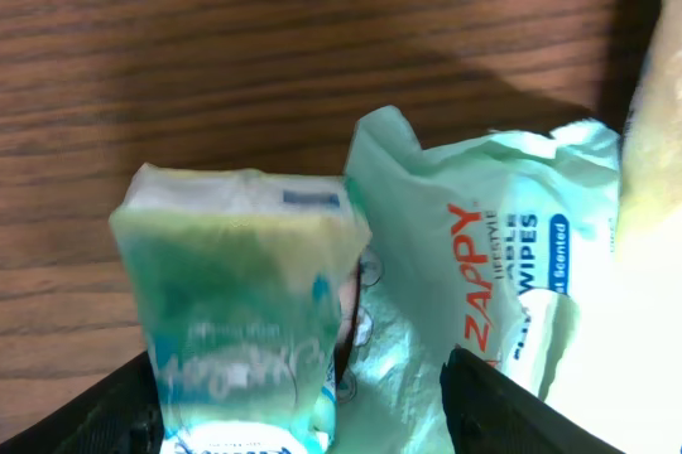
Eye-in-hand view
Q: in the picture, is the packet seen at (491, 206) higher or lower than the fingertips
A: higher
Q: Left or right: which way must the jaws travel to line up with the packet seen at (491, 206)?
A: right
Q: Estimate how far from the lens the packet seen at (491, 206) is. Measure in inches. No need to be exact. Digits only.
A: 4
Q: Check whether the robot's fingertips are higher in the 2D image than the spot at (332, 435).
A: yes
